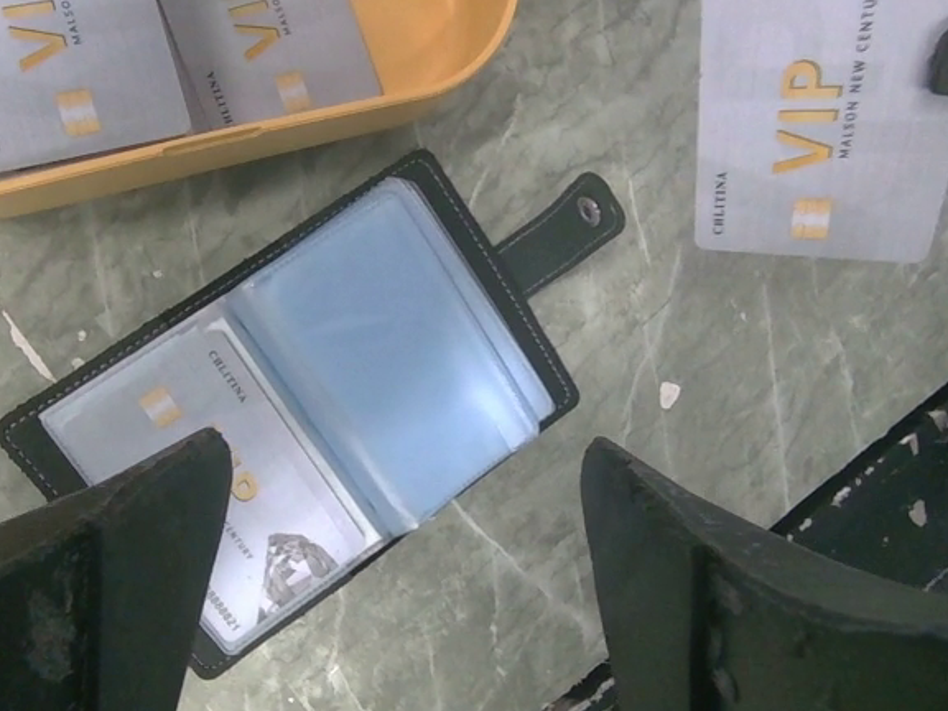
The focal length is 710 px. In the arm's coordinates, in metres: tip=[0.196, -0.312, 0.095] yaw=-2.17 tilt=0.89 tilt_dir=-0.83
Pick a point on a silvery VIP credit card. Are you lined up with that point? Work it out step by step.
Silvery VIP credit card: pixel (43, 33)
Where the gripper would land if lowered straight down: (343, 409)
Gap right in the picture ≈ -0.082 m
Gap up in the picture ≈ 0.098 m
Picture right, in the arm's axes = (cos(yaw), sin(yaw)) = (cos(-2.17), sin(-2.17)) = (-0.564, -0.826)
Picture up, in the arm's axes = (-sin(yaw), cos(yaw)) = (0.826, -0.564)
Move = gap right × picture right + gap up × picture up = -0.082 × (-0.564, -0.826) + 0.098 × (0.826, -0.564) = (0.127, 0.012) m
Goal = tip + move = (0.196, -0.312) + (0.127, 0.012) = (0.323, -0.300) m
Distance to move = √(0.127² + 0.012²) = 0.128 m
Lined up (within 0.02 m)? 0.128 ≥ 0.02, so no
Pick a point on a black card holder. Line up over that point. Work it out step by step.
Black card holder: pixel (514, 267)
Where the gripper would land if lowered straight down: (343, 409)
Gap right in the picture ≈ 0.059 m
Gap up in the picture ≈ 0.048 m
Picture right, in the arm's axes = (cos(yaw), sin(yaw)) = (cos(-2.17), sin(-2.17)) = (-0.564, -0.826)
Picture up, in the arm's axes = (-sin(yaw), cos(yaw)) = (0.826, -0.564)
Move = gap right × picture right + gap up × picture up = 0.059 × (-0.564, -0.826) + 0.048 × (0.826, -0.564) = (0.006, -0.076) m
Goal = tip + move = (0.196, -0.312) + (0.006, -0.076) = (0.202, -0.388) m
Distance to move = √(0.006² + (-0.076)²) = 0.076 m
Already lined up (within 0.02 m)? 0.076 ≥ 0.02, so no
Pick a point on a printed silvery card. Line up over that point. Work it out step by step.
Printed silvery card: pixel (828, 132)
Where the gripper would land if lowered straight down: (343, 409)
Gap right in the picture ≈ 0.094 m
Gap up in the picture ≈ 0.070 m
Picture right, in the arm's axes = (cos(yaw), sin(yaw)) = (cos(-2.17), sin(-2.17)) = (-0.564, -0.826)
Picture up, in the arm's axes = (-sin(yaw), cos(yaw)) = (0.826, -0.564)
Move = gap right × picture right + gap up × picture up = 0.094 × (-0.564, -0.826) + 0.070 × (0.826, -0.564) = (0.005, -0.117) m
Goal = tip + move = (0.196, -0.312) + (0.005, -0.117) = (0.201, -0.429) m
Distance to move = √(0.005² + (-0.117)²) = 0.117 m
Already lined up (within 0.02 m)? 0.117 ≥ 0.02, so no
